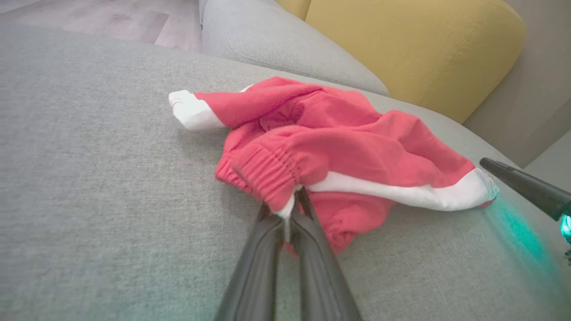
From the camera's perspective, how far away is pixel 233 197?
0.138m

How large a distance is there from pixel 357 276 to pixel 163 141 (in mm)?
156

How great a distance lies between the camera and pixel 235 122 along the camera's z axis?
0.149 metres

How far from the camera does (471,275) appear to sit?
166mm

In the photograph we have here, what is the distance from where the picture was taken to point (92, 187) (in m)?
0.114

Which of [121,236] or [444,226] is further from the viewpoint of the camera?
[444,226]

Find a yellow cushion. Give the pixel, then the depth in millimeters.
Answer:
(414, 40), 695 millimeters

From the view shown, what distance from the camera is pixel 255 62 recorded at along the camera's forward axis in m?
0.517

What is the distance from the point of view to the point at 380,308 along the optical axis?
125 mm

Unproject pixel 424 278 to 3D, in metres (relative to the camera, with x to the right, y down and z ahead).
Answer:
(0.096, 0.075, 0.148)

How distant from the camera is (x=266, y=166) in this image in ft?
0.267

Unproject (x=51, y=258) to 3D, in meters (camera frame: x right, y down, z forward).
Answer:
(-0.102, 0.038, 0.088)

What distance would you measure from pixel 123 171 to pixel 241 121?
77mm

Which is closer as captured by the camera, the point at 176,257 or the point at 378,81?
the point at 176,257

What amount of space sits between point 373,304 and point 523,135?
932mm

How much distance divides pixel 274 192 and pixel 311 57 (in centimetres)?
62.1

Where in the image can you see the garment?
(338, 151)

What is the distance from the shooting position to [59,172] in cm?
11.3

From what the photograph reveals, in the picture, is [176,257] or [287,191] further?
[176,257]
